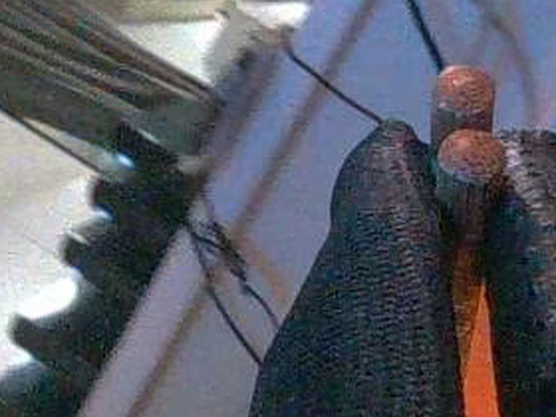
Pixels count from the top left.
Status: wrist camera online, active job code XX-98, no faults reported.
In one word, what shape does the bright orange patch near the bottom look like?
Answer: Triangle
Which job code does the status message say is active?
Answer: XX-98
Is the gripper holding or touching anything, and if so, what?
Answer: Two dark rods with brownish round ends
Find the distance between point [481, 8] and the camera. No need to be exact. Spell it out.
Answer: fifty-eight centimetres
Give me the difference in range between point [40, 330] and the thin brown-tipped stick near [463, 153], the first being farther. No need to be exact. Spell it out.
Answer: seventy-five centimetres
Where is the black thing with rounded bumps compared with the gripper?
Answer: The black bumpy thing is to the left of the gripper.
